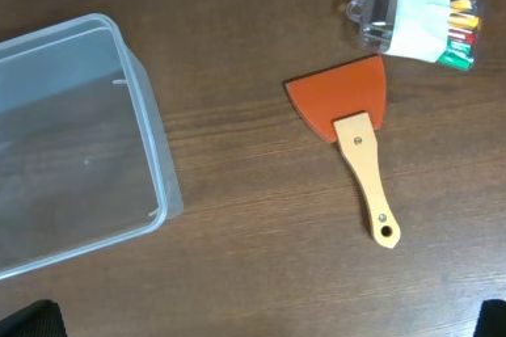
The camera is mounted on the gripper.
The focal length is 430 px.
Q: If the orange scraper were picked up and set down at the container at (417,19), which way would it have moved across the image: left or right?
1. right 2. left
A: 1
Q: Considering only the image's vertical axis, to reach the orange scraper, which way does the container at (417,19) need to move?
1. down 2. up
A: 1
